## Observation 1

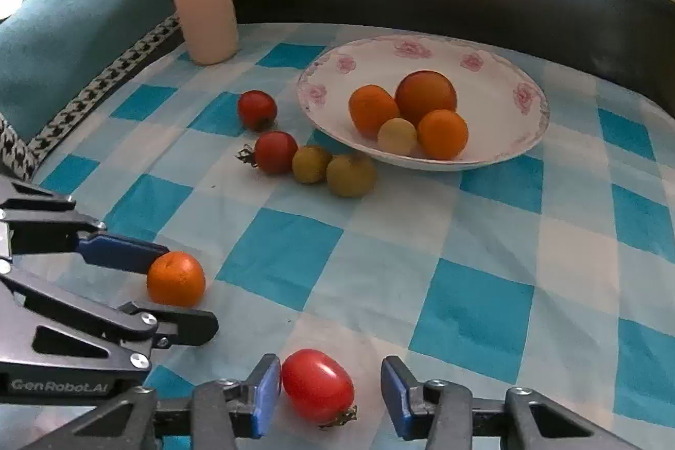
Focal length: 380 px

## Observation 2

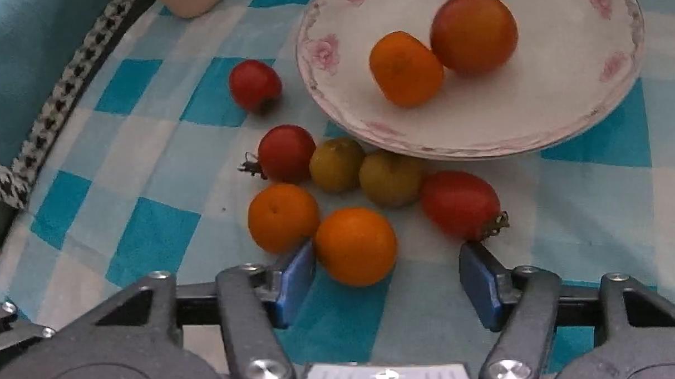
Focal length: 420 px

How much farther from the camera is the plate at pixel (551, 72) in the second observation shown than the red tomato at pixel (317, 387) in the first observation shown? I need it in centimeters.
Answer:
7 cm
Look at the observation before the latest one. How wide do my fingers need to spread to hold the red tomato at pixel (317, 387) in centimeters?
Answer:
2 cm
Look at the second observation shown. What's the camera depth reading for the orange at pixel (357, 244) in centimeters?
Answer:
13 cm
